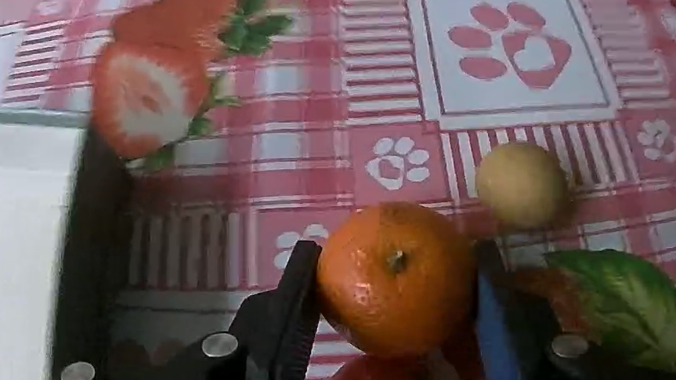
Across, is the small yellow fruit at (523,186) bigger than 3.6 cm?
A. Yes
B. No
B
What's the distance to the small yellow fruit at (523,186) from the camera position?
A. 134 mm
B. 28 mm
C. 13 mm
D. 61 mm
A
